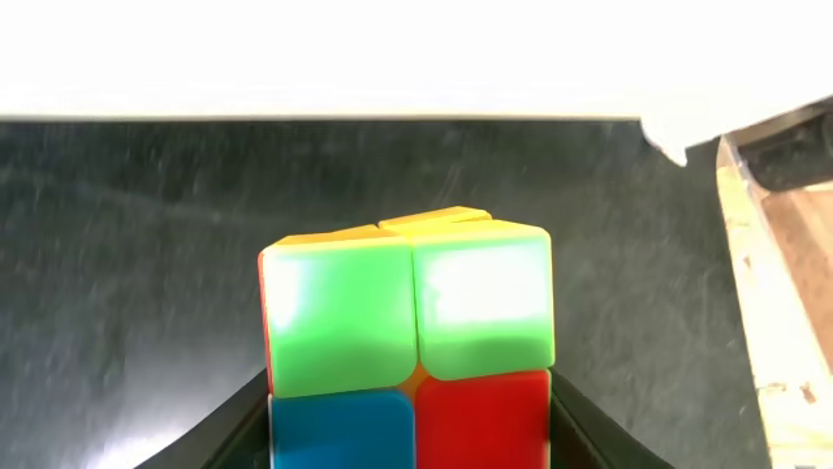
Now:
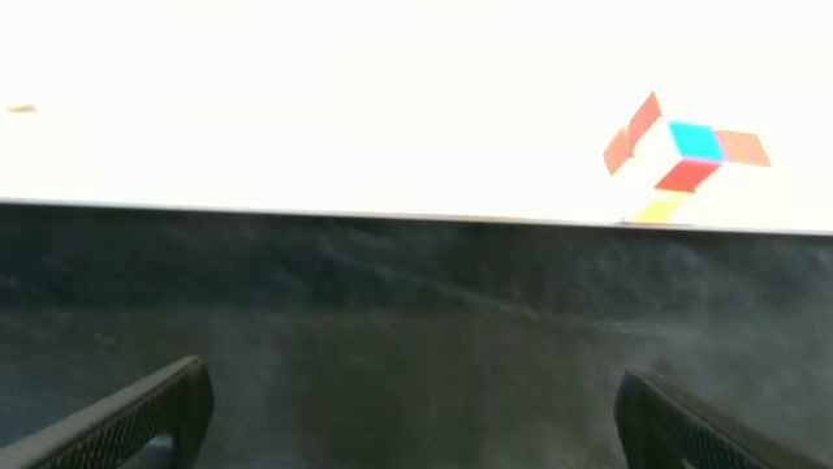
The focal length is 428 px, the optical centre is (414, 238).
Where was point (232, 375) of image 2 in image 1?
out of view
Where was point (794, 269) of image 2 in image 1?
[575, 151]
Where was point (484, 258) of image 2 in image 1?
[165, 149]
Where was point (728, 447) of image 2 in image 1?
on the gripper
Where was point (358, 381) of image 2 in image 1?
out of view
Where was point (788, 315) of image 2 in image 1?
[548, 208]
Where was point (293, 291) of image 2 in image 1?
out of view
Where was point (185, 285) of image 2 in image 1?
out of view
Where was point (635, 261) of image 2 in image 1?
[381, 146]
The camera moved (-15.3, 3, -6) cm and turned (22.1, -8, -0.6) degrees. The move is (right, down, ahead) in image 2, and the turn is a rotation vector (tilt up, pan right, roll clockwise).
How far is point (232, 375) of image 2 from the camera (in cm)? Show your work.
Same point in image 1: out of view, so can't triangulate
Depth by eye: about 24.9 cm
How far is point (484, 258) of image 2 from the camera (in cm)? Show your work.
Same point in image 1: (165, 149)
Lens distortion: small
With the camera's turn undone = (165, 149) rotated by (-22.1, 8, 0.6) degrees = (241, 315)
Shift in x = 241 - 484 = -243 px
Pixels from centre = 241 - 414 = -173 px
Depth = (focal length * move right - pixels from centre * move ahead) / shift = (428 * (-15.3) - (-173) * (-6)) / (-243) = (-6548.4 - 1038) / (-243) = -7586.4 / (-243) = 31.2 cm
